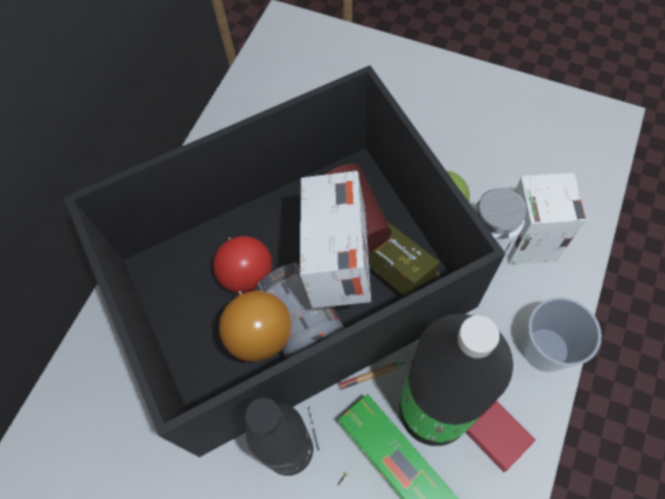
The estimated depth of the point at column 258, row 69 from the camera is 100 cm.
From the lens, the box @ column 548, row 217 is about 73 cm away.
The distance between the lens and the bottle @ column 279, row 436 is 57 cm.
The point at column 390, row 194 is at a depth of 89 cm.
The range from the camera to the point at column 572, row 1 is 216 cm.
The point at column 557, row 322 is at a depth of 78 cm.
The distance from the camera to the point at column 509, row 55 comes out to 206 cm.
